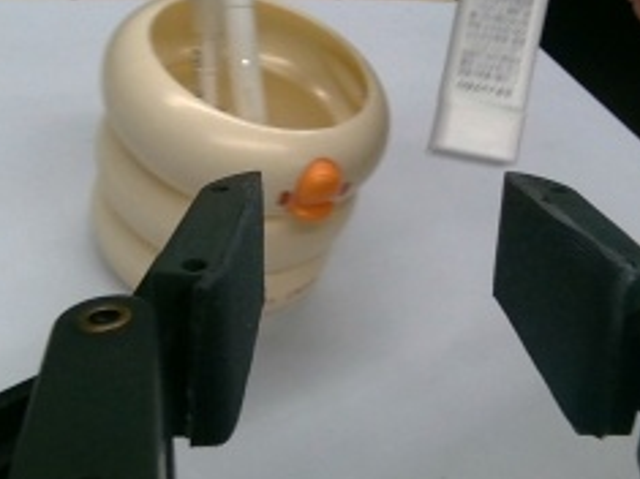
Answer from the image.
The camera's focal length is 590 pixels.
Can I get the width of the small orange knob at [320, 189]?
0.022 m
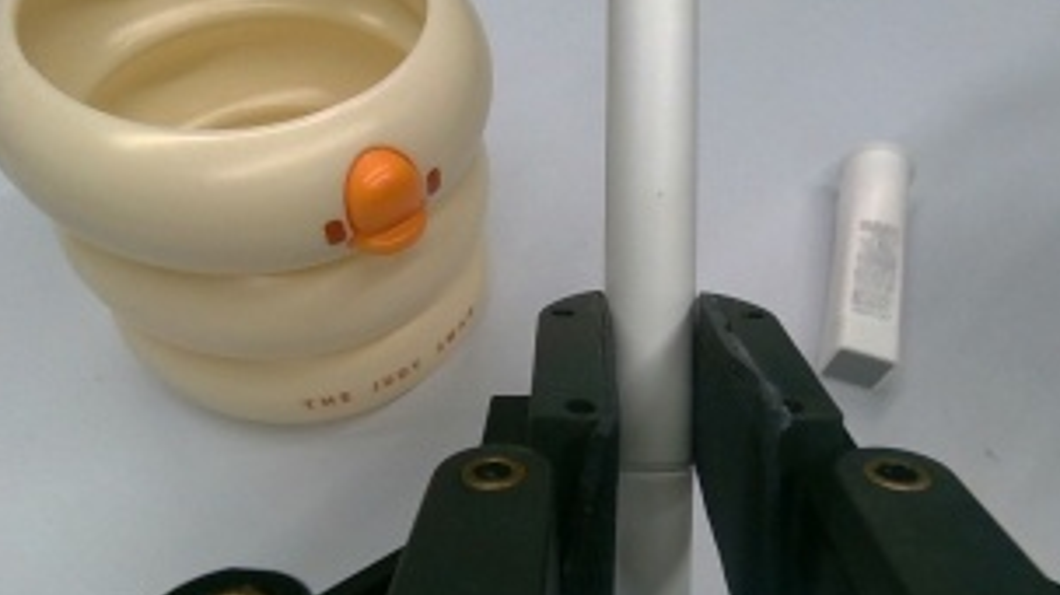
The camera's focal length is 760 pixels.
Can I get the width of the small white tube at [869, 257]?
0.022 m
